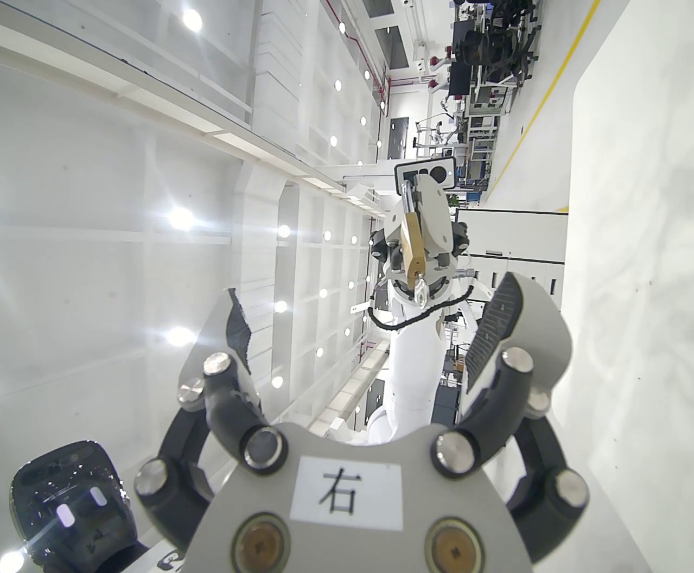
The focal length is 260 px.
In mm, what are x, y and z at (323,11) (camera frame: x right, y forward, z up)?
(-409, 3951, 4717)

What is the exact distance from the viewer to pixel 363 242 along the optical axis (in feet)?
23.050

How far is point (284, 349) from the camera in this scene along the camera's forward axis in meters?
4.908

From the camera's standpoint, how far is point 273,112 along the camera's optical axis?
3480 millimetres

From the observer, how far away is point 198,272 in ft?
10.926

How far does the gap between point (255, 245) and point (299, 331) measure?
213.7cm

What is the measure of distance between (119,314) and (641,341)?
142.25 inches

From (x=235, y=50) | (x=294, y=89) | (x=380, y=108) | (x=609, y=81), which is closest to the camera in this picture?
(x=609, y=81)

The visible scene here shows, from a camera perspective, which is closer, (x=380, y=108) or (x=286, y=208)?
(x=286, y=208)

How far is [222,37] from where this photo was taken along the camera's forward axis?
2.910m

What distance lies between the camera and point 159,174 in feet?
9.019

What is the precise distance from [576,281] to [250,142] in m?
3.583

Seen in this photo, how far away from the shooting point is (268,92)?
10.942ft

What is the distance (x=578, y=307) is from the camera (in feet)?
1.295

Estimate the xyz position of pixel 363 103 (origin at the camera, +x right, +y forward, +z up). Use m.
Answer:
(0.407, 5.286, 3.940)

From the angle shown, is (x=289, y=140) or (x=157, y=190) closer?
(x=157, y=190)

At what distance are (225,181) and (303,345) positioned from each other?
3408 mm

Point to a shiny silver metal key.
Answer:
(419,290)
